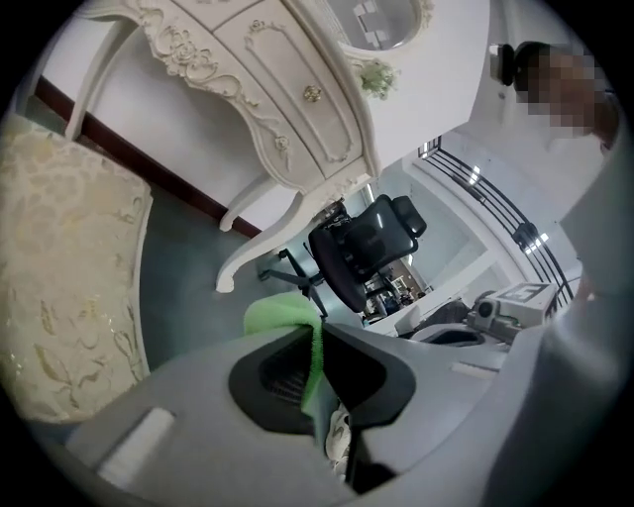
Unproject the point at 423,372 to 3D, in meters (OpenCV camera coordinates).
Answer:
(0.040, 0.046, 0.038)

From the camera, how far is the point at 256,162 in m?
0.648

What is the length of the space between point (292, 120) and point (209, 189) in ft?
2.167

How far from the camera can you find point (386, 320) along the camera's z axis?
6.626 feet

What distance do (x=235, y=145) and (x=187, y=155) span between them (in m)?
0.228

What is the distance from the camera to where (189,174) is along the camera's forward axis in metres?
0.548

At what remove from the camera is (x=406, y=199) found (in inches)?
43.30

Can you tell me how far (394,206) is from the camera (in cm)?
112.4

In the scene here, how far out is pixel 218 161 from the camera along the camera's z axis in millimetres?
569

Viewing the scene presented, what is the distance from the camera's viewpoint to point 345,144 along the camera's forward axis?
294 mm

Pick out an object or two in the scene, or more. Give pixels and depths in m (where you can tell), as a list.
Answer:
- black office chair (362, 248): 1.136 m
- seat (59, 277)
- green cloth (282, 315)

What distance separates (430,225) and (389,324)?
3.014 meters

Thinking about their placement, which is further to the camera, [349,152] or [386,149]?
[386,149]

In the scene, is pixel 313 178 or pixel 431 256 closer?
pixel 313 178

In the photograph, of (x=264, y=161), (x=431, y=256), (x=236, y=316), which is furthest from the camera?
(x=431, y=256)

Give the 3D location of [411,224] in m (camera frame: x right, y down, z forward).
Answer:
(0.791, -0.211, 1.089)

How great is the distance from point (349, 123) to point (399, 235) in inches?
41.23

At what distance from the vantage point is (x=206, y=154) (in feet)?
1.708
